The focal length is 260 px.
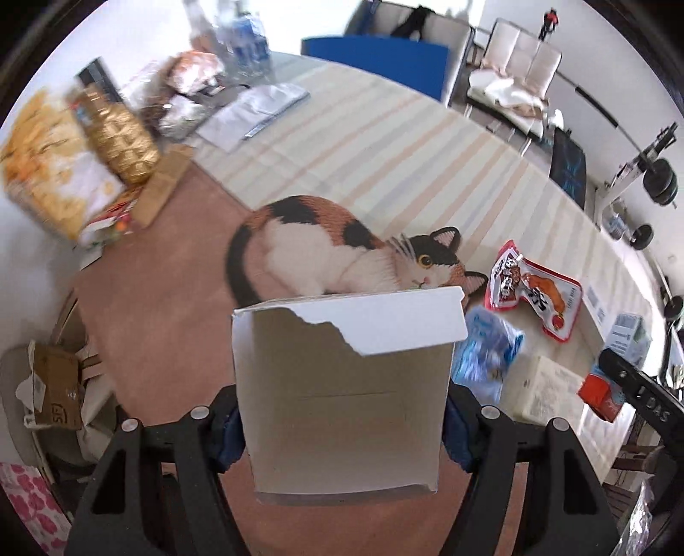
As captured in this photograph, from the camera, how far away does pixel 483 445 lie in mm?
63

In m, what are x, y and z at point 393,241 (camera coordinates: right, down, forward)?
(0.055, -0.053, 0.283)

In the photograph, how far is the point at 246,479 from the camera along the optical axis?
0.688 ft

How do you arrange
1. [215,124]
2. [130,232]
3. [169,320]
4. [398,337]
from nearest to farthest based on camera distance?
[398,337] → [169,320] → [130,232] → [215,124]

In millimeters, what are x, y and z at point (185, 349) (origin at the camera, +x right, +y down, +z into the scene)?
(-177, 67, 249)

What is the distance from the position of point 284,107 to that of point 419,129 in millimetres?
219

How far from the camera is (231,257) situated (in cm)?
27.8

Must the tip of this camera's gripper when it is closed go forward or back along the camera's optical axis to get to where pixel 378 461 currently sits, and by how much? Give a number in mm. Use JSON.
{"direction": "back", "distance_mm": 44}

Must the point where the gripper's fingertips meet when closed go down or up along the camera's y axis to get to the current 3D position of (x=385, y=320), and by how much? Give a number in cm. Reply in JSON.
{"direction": "up", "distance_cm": 2.6}

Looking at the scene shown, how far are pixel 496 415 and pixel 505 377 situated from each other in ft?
0.698

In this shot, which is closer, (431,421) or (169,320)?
(431,421)

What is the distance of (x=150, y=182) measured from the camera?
0.304m

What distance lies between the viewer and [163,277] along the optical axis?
0.272 meters

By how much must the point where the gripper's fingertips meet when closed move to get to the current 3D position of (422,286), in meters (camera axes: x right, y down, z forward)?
(0.082, -0.038, 0.138)

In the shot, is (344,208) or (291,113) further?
(291,113)

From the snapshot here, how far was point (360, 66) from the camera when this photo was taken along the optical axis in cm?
56.6

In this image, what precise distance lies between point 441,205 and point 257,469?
0.319 m

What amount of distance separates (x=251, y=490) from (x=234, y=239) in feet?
0.936

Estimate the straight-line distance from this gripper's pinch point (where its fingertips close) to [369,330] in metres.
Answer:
0.061

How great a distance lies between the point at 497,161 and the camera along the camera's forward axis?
327 millimetres

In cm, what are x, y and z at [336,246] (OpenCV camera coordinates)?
(-0.8, -4.7, 28.1)

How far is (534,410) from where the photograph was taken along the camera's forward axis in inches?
8.47

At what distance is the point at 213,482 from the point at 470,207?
1.162ft

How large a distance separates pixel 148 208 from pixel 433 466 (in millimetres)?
433

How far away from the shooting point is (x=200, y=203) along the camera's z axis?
30.1cm

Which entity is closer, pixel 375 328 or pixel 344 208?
pixel 375 328

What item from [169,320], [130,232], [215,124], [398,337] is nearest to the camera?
[398,337]
